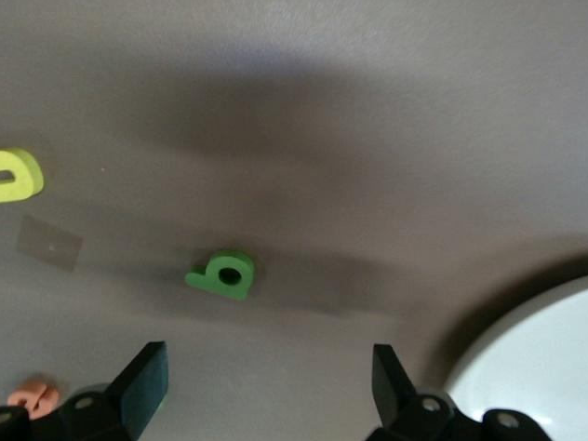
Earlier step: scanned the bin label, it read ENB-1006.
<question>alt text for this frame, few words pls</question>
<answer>Gripper above colourful letter-like pieces</answer>
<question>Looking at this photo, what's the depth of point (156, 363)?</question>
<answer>About 13.9 centimeters</answer>
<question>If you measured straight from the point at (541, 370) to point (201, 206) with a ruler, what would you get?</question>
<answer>About 21.7 centimeters</answer>
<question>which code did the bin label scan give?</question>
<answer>The bin label read ENB-1006.</answer>
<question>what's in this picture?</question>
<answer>A wrist-camera view of a greyish surface with green, yellow and orange letter- or number-shaped pieces, a round white object at the right edge, and two black gripper fingers at the bottom.</answer>
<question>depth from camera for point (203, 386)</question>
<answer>About 22.4 centimeters</answer>
